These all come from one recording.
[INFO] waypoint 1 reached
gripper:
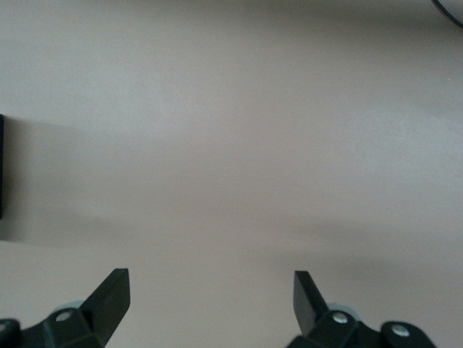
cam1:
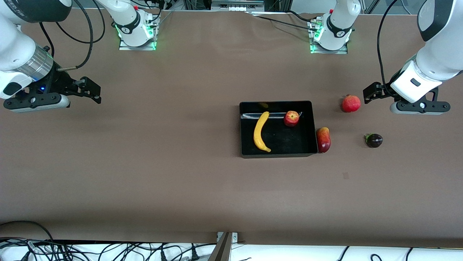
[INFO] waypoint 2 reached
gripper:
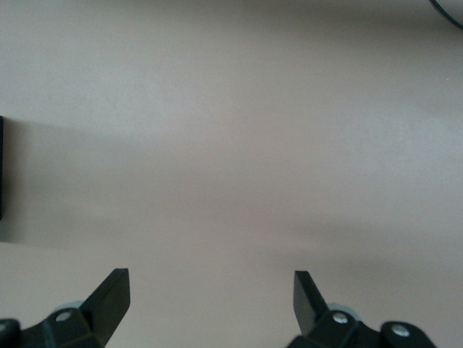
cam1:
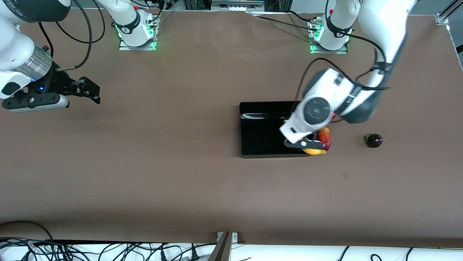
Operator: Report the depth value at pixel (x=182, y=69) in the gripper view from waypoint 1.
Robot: 541 mm
